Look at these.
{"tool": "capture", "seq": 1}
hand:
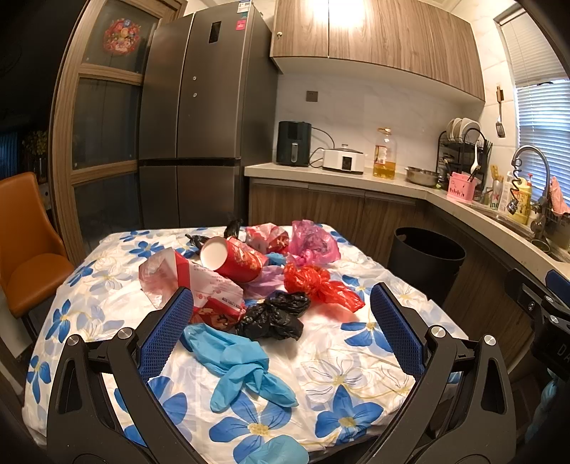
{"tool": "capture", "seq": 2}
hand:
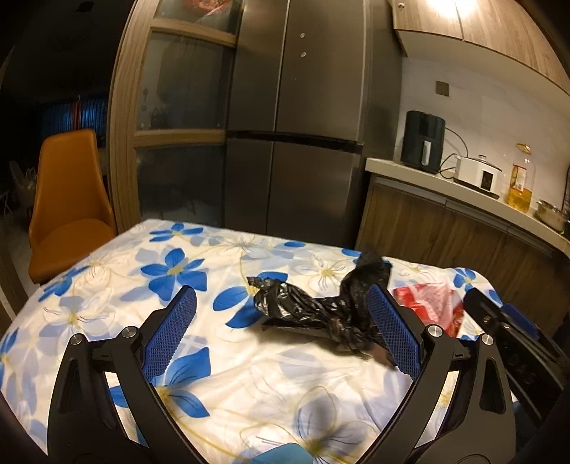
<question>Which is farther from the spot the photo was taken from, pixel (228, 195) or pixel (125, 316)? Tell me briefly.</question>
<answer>Pixel (228, 195) is further away.</answer>
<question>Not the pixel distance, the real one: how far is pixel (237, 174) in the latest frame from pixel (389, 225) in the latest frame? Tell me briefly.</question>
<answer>I get 29.8 inches.</answer>
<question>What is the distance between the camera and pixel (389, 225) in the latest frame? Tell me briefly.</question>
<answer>Pixel (389, 225) in the latest frame sits about 30.8 inches away.</answer>
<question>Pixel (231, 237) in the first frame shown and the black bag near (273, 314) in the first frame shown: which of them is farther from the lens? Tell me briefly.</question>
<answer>That would be pixel (231, 237) in the first frame shown.</answer>
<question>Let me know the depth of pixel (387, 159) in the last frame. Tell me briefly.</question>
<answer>Roughly 39.6 inches from the viewpoint.</answer>
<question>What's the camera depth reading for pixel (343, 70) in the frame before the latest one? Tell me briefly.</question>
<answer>46.6 inches from the camera.</answer>
